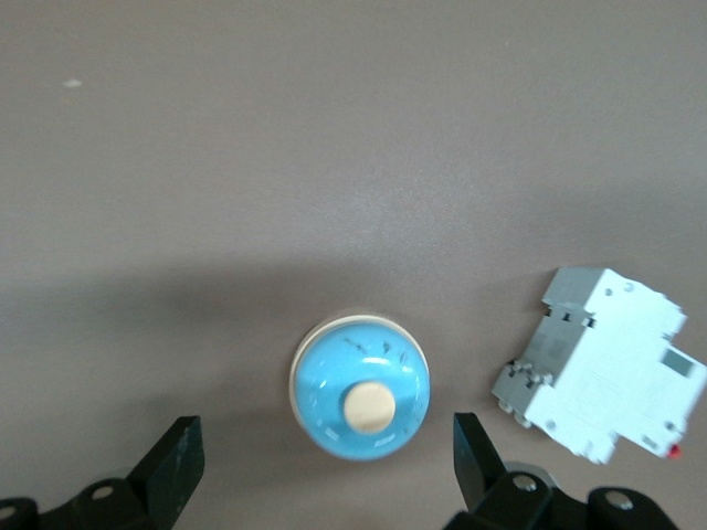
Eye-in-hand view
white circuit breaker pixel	(602,366)
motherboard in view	no
